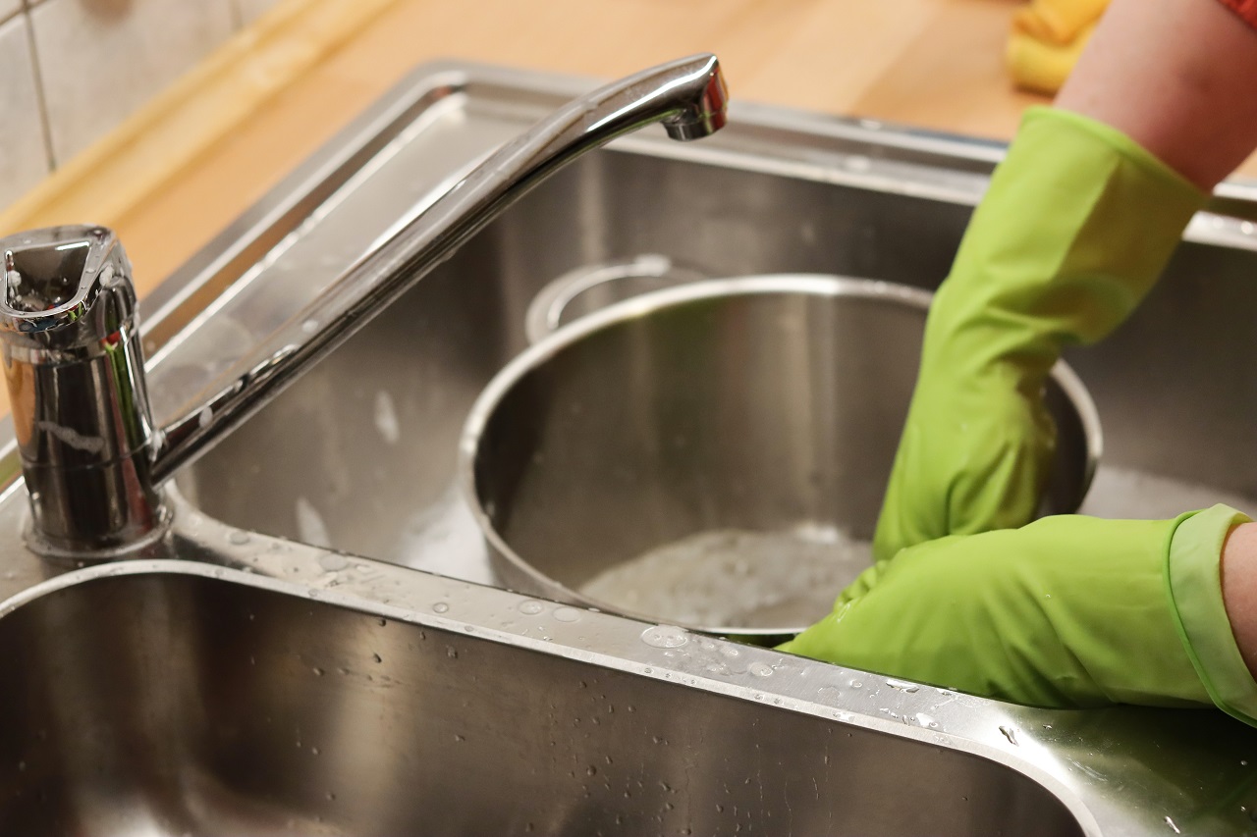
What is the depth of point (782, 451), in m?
1.521
